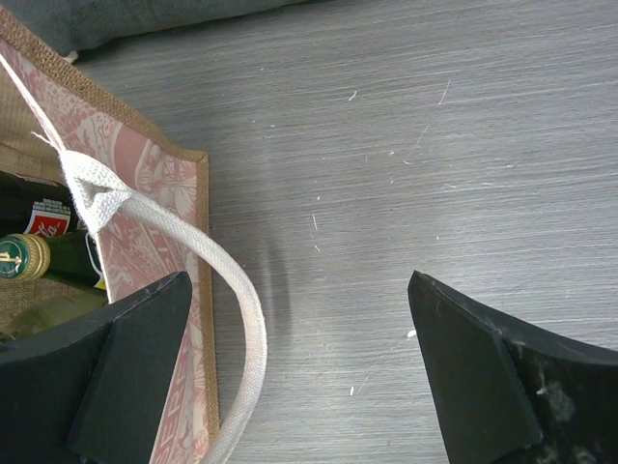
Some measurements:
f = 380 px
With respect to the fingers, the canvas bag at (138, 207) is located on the left.
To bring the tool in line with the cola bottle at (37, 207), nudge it left.
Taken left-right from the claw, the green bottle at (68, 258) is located 15.2 cm left.
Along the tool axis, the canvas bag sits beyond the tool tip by 4.2 cm.
